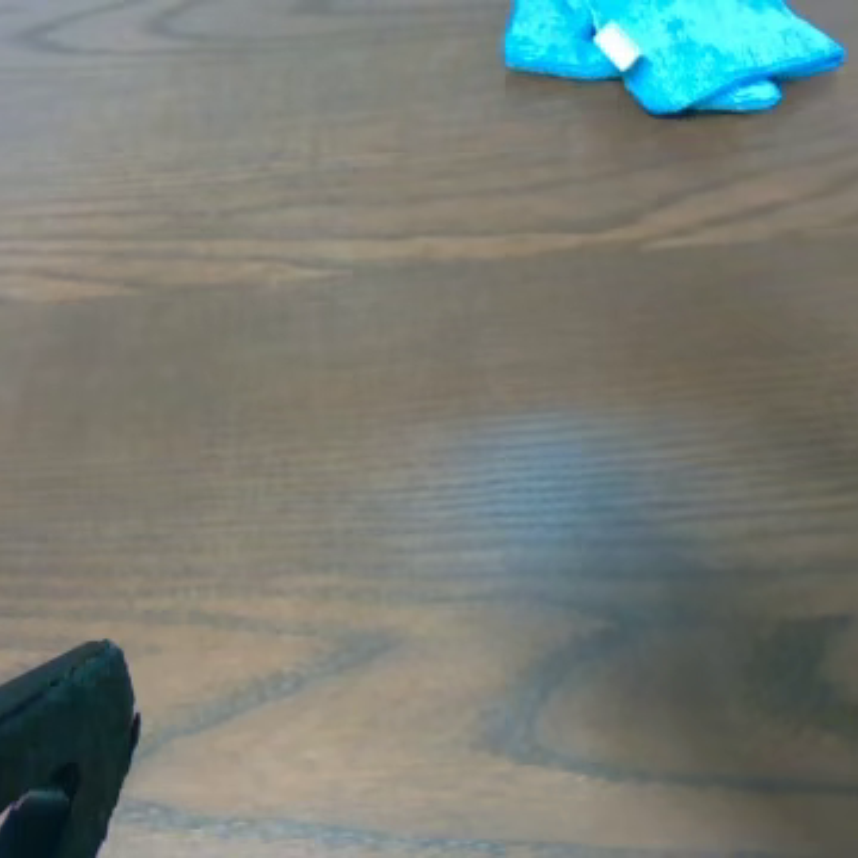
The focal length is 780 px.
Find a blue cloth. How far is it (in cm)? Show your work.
Position in the image: (720, 46)
Endpoints: (504, 57), (842, 57)
Size in the image = 842 - 504 = 338 px
Real size ≈ 18.3 cm
Depth = focal length × real size / size in the image = 780 × 18.3 / 338 = 42.2 cm
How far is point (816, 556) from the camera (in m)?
0.28
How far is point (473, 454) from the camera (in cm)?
31.6
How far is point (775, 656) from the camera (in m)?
0.26
